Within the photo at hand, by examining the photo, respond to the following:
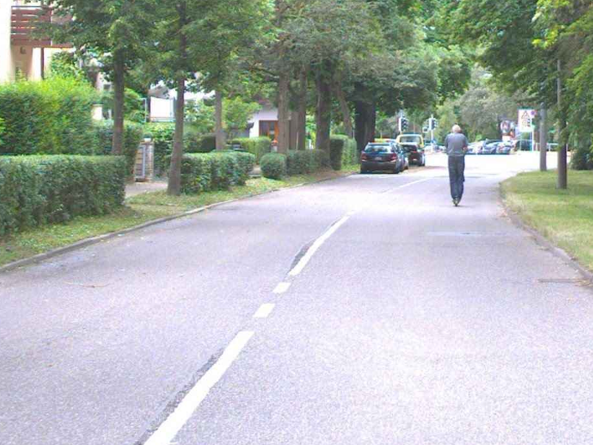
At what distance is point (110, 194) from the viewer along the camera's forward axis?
37545 millimetres

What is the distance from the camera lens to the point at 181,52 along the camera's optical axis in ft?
141

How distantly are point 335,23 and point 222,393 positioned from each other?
6522 cm

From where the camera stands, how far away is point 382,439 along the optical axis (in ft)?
36.7

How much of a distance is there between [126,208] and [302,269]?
47.3ft

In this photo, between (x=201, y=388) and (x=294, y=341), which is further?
(x=294, y=341)

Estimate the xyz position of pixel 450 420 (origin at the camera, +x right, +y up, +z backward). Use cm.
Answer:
(84, -108, -1213)

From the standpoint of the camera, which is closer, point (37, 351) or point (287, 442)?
point (287, 442)

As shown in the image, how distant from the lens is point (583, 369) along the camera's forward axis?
14.9m

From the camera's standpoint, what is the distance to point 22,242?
2875 cm

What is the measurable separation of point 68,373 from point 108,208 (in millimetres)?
23584

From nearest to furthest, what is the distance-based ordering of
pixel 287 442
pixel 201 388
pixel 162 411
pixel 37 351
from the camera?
1. pixel 287 442
2. pixel 162 411
3. pixel 201 388
4. pixel 37 351

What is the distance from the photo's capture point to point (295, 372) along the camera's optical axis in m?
14.6

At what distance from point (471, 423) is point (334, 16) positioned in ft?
219

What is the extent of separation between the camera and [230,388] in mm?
13726

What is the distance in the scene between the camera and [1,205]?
2638 cm

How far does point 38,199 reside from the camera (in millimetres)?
30217

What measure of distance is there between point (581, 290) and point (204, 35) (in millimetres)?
28365

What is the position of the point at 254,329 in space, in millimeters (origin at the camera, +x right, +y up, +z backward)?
(-339, -855, -18007)

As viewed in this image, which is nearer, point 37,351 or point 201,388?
point 201,388

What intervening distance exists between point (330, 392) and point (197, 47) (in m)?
36.5

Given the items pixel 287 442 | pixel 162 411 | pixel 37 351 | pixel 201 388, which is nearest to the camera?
pixel 287 442

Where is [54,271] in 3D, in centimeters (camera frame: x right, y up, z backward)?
(-277, -55, -2557)
